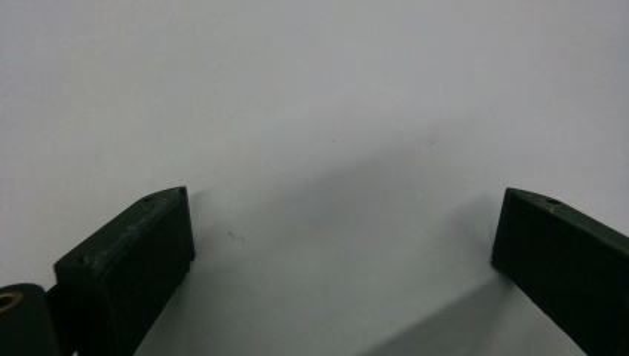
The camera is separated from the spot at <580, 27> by 144 millimeters.
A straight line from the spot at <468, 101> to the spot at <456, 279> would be 70 millimeters long.
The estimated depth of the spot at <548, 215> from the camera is 69 millimeters.
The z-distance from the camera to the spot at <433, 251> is 101 millimeters.
